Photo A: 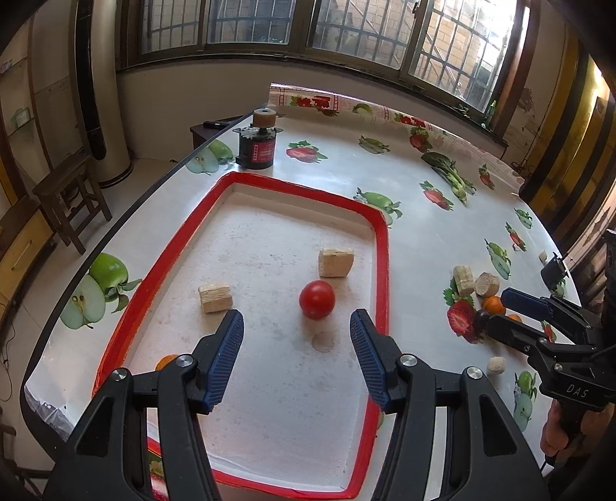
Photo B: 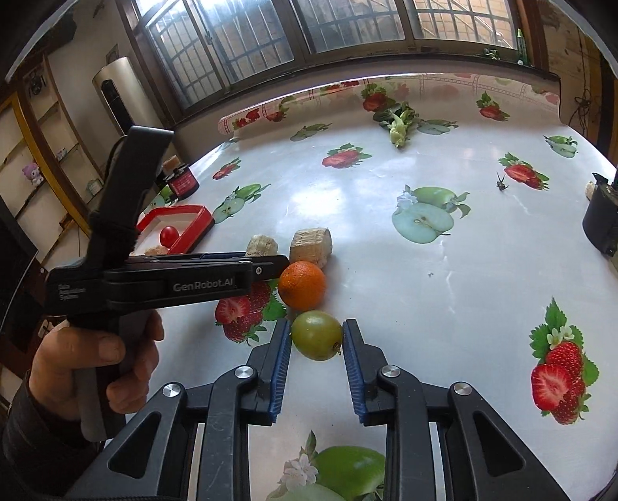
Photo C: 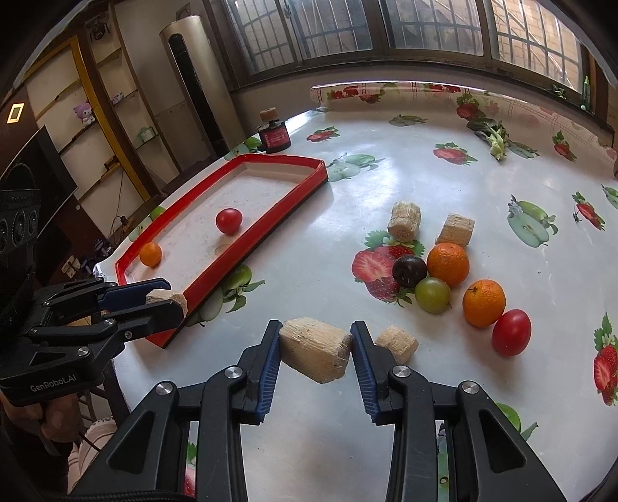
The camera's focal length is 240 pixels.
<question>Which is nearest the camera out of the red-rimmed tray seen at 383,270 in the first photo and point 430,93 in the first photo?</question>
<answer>Closer: the red-rimmed tray seen at 383,270 in the first photo</answer>
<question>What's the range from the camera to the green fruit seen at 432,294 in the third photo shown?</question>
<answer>15.6 cm, roughly.</answer>
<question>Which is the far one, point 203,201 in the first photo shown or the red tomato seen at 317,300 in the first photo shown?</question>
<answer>Point 203,201 in the first photo shown is deeper.</answer>
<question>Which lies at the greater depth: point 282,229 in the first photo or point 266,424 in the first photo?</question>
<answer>point 282,229 in the first photo</answer>
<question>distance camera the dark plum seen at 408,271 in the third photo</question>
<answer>17.3 cm from the camera.</answer>
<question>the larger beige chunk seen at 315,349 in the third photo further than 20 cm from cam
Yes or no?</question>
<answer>no</answer>
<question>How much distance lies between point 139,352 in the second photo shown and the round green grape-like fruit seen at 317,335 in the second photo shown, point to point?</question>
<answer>Estimated: 12.0 cm.</answer>
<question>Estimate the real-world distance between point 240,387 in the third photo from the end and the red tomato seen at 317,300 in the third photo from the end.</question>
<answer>Around 9.6 cm, point to point.</answer>
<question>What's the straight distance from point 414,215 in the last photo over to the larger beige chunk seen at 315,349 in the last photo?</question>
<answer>It's about 16.2 cm.</answer>
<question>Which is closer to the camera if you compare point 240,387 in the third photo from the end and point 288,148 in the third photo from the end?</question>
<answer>Point 240,387 in the third photo from the end, by the look of it.</answer>
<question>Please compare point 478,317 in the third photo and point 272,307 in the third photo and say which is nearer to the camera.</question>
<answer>Point 478,317 in the third photo is in front.</answer>
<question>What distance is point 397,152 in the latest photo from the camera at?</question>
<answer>Close to 33.7 cm.</answer>
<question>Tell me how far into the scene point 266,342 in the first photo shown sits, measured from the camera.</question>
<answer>18.8 cm, roughly.</answer>
